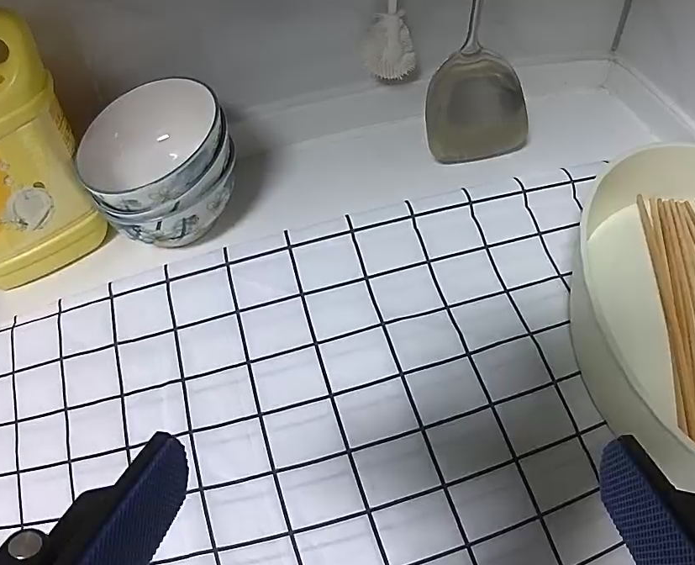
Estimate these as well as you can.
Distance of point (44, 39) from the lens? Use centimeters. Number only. 31.6
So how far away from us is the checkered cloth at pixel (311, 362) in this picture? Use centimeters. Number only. 33.7
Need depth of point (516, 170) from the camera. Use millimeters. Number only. 440
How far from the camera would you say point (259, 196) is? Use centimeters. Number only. 43.4
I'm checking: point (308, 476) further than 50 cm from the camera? no
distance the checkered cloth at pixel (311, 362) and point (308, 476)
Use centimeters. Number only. 7.6
